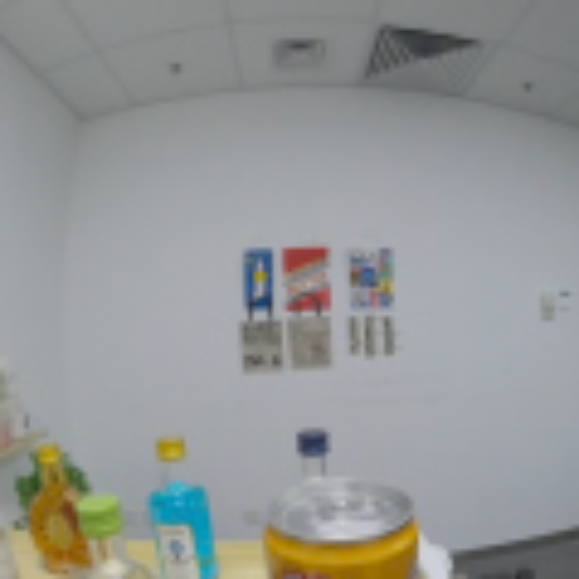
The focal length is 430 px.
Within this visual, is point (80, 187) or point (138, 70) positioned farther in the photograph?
point (80, 187)

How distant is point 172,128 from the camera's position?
207.5cm

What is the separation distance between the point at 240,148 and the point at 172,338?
3.228ft

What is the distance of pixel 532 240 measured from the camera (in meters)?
1.988

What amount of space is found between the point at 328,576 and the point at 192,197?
2.049 meters

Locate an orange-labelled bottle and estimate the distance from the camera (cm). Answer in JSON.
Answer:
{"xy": [60, 513], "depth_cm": 22.5}

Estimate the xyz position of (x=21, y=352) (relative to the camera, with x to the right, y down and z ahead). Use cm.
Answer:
(-114.4, 19.6, 154.3)

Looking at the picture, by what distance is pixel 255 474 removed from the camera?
1.834m

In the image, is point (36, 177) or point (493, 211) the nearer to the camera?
point (36, 177)

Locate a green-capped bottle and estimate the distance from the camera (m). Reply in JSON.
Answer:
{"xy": [109, 566], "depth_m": 0.124}

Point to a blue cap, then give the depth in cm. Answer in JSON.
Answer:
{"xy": [313, 445], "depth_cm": 22.9}

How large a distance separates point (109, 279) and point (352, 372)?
125.4cm

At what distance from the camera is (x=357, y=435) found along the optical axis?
1.858 m

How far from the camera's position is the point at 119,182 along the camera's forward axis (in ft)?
6.680

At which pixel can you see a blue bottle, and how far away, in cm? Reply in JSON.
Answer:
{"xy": [177, 527], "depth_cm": 21.1}

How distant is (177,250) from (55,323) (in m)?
0.694

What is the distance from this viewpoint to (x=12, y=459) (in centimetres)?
129.9

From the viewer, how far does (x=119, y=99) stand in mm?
2013

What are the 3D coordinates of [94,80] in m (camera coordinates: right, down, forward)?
(-0.976, -1.128, 1.782)

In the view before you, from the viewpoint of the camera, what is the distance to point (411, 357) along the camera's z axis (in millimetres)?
1907
